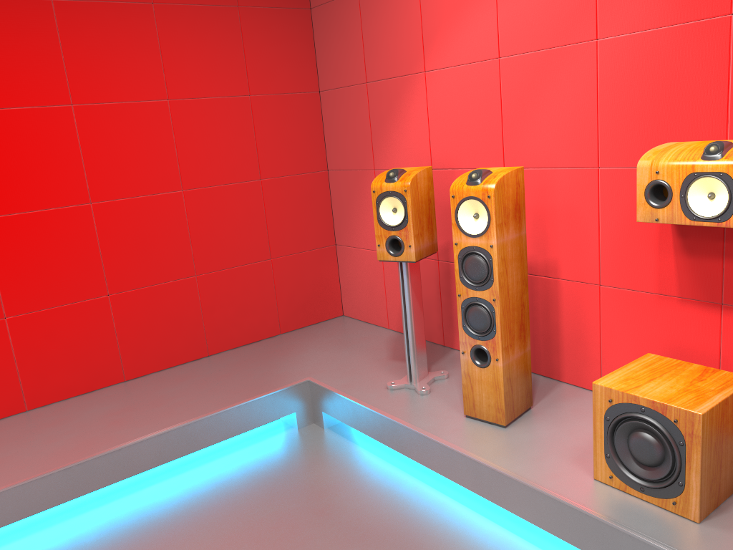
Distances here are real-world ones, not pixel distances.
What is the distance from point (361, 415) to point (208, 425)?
73 centimetres

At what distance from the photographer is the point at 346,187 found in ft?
13.3

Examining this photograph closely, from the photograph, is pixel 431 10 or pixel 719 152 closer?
pixel 719 152

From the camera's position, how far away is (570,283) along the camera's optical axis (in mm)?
2839

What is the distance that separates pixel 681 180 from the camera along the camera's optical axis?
2118mm

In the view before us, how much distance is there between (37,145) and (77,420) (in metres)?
1.37

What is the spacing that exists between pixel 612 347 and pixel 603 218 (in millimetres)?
560

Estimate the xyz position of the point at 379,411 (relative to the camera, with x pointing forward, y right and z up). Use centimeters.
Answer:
(287, 6, -62)

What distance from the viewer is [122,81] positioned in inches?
131

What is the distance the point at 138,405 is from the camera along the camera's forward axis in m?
3.20

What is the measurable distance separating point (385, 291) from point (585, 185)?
1.59 m

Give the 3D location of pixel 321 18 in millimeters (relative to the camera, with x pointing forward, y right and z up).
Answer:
(3885, -274, 1570)

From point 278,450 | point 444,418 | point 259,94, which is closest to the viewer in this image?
point 444,418

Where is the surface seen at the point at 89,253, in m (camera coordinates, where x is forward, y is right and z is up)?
(3.35, -1.46, 0.11)

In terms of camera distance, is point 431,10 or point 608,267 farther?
point 431,10

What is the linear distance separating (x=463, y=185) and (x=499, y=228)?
0.22m

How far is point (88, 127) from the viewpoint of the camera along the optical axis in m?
3.27

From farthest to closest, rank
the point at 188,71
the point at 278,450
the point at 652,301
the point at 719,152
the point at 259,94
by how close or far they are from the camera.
the point at 259,94 → the point at 188,71 → the point at 278,450 → the point at 652,301 → the point at 719,152

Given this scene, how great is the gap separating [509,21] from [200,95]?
1767 mm

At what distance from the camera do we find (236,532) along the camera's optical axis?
250 cm

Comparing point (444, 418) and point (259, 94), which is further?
point (259, 94)

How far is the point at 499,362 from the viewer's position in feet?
8.35

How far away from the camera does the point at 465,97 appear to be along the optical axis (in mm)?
3099
